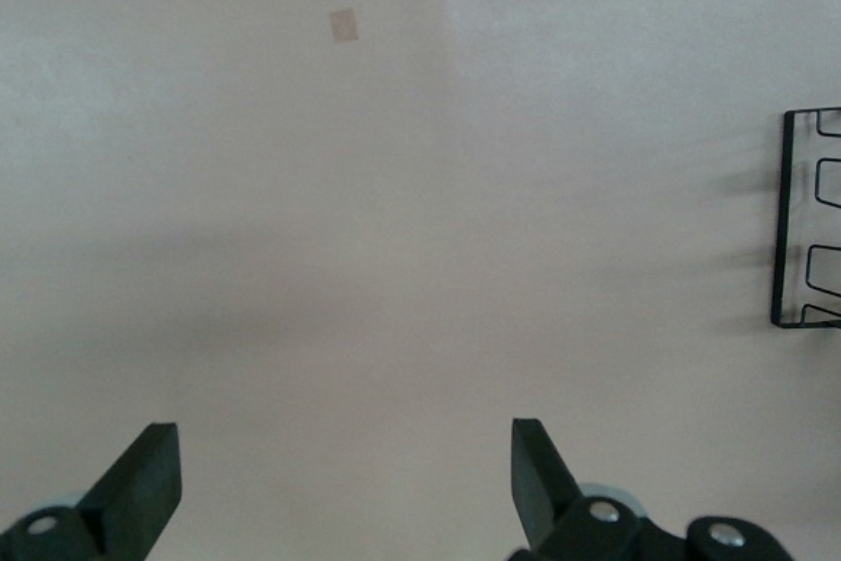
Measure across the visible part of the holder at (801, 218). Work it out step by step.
True span ~ 22.8 cm
Edges: (806, 109), (806, 327)
Apparent span = 327 - 109 = 218 px
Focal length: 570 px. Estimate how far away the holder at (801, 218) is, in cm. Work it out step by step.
Depth = focal length * true span / apparent span = 570 * 22.8 / 218 = 59.6 cm
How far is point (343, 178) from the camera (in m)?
0.57
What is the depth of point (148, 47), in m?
0.55
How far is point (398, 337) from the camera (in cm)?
60.0
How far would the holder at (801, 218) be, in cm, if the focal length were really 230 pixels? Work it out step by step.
Depth = focal length * true span / apparent span = 230 * 22.8 / 218 = 24.1 cm
